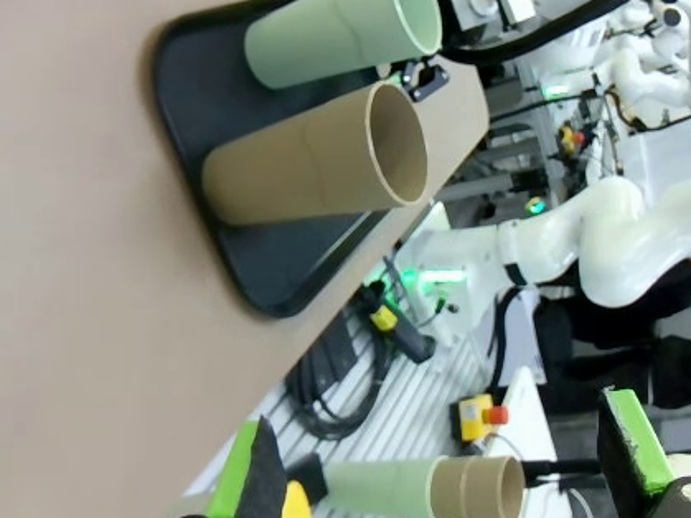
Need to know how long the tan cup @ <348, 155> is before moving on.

16.5 centimetres

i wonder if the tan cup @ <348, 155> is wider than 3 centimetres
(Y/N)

Y

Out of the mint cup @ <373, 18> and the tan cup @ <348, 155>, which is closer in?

The tan cup

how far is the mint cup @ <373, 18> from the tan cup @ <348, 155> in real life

13.0 centimetres

